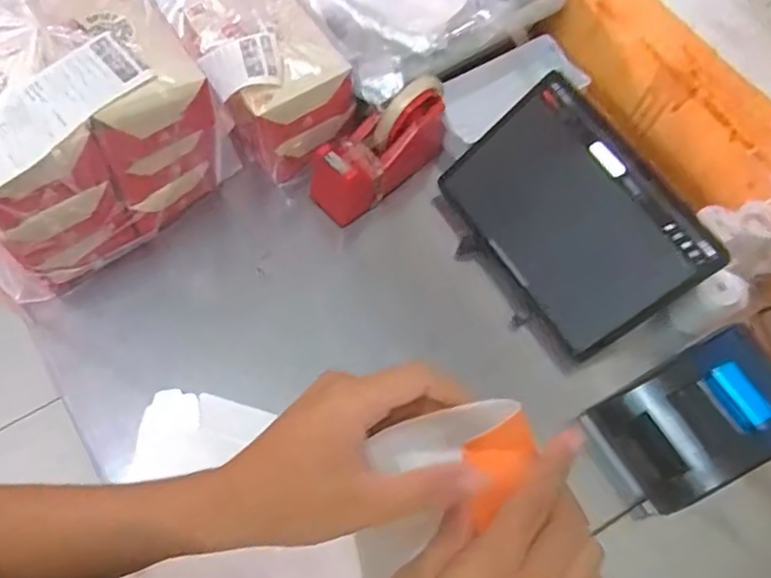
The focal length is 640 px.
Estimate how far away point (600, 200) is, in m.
0.634
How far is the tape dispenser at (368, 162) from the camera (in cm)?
70.0
